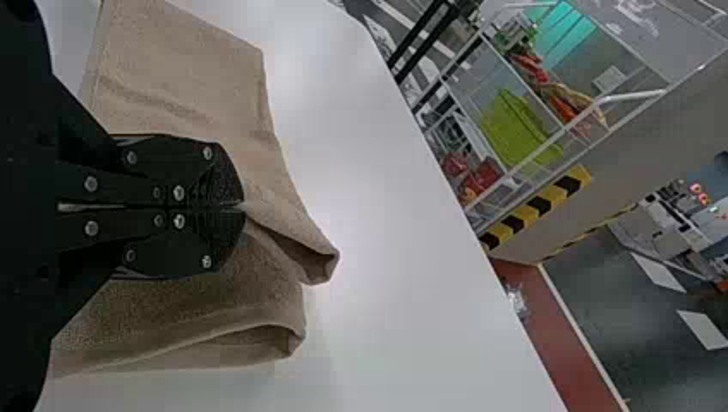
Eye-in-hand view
How far off is the spot at pixel (454, 78) from the spot at pixel (339, 160)?
A) 1.8 meters
B) 6.0 meters
C) 3.3 meters
D) 10.9 meters
A

Which of the spot at pixel (454, 78) and the spot at pixel (620, 208) is at the front, depth-wise?
A) the spot at pixel (620, 208)
B) the spot at pixel (454, 78)
B

Can you measure the spot at pixel (620, 208) to the spot at pixel (57, 375)?
A) 2.9 meters
B) 4.2 meters
A

